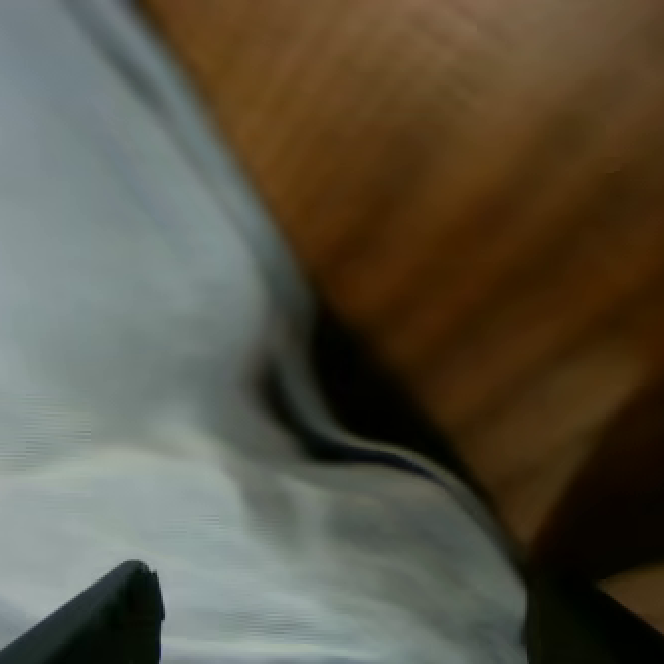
Aligning the TCP with the cloth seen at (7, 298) requires a shift to the left.
Counting only the direction the gripper points, the cloth is ahead of the jaw tips by 46 millimetres.
The TCP, moving up or down in the tool frame to center on the cloth, needs to go 30 millimetres up.
